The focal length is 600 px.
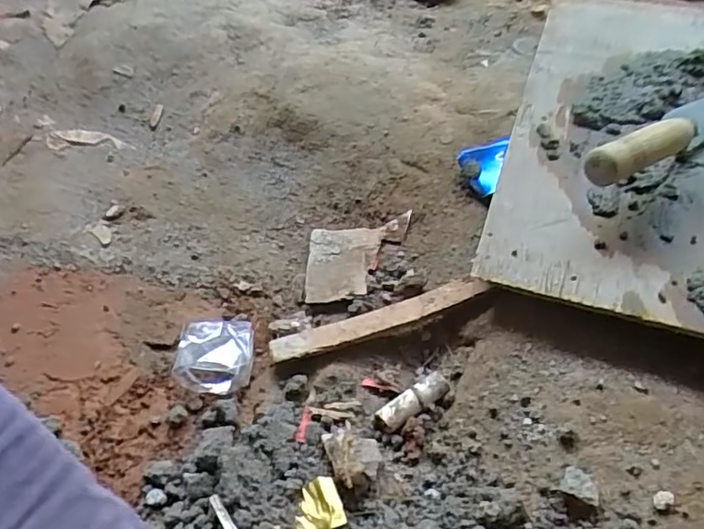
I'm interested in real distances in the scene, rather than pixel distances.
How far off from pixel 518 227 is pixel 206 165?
1.149ft

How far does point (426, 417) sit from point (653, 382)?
6.94 inches

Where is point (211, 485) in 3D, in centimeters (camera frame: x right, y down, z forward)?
(-10.4, 16.3, 44.7)

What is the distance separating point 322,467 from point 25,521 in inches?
10.37

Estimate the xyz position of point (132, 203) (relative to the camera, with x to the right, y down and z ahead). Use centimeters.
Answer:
(-23.5, -6.6, 64.2)

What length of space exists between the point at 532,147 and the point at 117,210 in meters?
0.435

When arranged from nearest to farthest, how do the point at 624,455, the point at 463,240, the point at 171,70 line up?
the point at 624,455 → the point at 463,240 → the point at 171,70

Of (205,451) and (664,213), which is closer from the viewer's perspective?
(205,451)

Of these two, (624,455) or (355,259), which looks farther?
(355,259)

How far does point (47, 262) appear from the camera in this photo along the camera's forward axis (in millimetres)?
596

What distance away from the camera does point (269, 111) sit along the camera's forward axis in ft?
2.276

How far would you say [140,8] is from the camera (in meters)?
0.831

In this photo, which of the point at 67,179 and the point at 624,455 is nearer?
the point at 624,455

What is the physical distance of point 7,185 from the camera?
2.172 feet

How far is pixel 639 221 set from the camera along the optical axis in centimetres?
52.1

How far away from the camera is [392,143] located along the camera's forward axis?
642 mm

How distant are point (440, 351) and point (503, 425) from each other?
8.7 centimetres

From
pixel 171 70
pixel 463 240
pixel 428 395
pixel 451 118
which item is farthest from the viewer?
pixel 171 70

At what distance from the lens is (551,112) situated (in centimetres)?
62.8

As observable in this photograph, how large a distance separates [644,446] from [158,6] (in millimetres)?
793

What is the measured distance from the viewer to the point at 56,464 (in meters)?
0.239

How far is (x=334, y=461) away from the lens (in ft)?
1.452

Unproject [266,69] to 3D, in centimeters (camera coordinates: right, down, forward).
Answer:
(-10.6, -24.2, 74.2)
